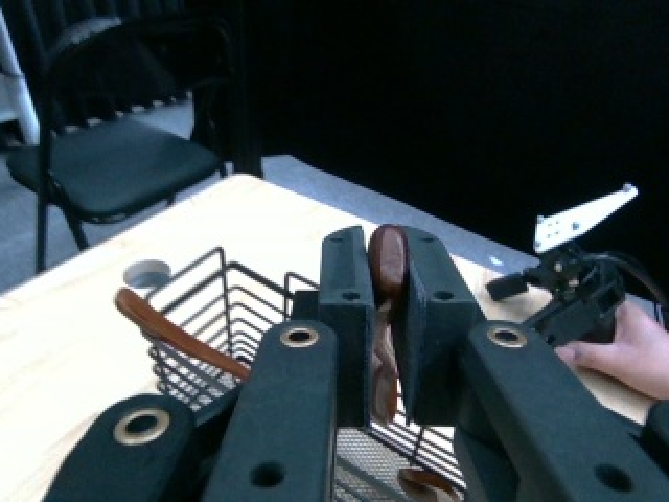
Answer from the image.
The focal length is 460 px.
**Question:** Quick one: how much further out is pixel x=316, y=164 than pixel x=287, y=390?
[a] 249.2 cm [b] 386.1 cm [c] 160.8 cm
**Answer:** [c]

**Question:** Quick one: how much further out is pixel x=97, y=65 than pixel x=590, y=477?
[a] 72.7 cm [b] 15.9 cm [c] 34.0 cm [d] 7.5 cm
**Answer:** [a]

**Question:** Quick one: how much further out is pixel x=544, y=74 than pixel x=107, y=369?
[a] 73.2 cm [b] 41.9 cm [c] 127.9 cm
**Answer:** [a]

